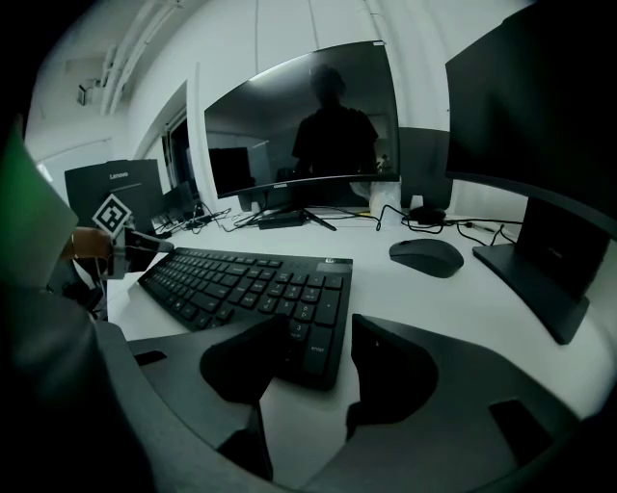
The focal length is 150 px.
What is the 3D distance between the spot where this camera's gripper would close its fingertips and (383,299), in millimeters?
87

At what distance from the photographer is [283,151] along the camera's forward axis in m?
0.344

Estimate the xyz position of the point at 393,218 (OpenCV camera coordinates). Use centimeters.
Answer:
(18.5, -6.5, 31.9)

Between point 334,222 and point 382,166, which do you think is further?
point 334,222

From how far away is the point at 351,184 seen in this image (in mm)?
392

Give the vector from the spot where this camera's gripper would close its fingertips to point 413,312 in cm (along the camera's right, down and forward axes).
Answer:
(10.2, 1.3, 1.3)

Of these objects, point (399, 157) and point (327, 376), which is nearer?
point (327, 376)

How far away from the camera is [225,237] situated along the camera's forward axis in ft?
1.278

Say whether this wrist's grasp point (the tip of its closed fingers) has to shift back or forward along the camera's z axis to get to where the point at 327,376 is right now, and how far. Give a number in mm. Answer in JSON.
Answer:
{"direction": "back", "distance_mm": 29}

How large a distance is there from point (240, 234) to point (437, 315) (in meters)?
0.446

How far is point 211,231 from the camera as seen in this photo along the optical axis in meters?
0.469

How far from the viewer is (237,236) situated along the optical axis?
14.93 inches

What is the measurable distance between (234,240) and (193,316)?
0.900 feet

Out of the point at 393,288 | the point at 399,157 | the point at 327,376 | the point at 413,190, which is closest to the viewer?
the point at 327,376

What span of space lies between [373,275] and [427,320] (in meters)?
0.084

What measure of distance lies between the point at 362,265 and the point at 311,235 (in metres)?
0.150

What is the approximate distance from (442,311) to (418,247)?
0.306ft

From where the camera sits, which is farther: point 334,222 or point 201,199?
point 201,199

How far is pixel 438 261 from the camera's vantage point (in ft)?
0.500

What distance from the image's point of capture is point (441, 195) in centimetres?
34.4

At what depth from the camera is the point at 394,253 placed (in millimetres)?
199

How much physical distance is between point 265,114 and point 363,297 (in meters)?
0.483

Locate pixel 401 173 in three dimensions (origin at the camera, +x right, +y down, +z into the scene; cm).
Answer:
(24.8, -20.7, 36.2)

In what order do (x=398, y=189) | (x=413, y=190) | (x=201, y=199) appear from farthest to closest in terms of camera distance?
(x=201, y=199), (x=413, y=190), (x=398, y=189)

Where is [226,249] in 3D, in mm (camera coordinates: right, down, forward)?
(-208, 11, 309)

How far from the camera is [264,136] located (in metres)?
0.339

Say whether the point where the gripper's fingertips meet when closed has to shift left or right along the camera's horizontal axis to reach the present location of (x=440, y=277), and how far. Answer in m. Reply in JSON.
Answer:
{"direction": "right", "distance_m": 0.167}
